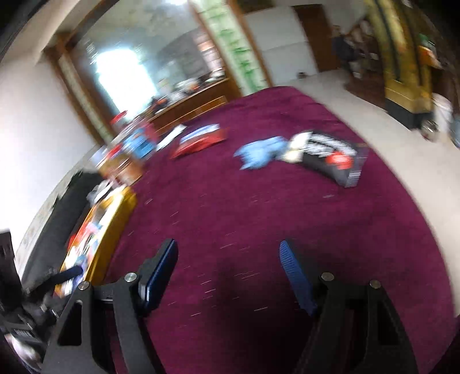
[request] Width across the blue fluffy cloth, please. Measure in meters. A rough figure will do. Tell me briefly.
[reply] The breadth of the blue fluffy cloth is about 0.04 meters.
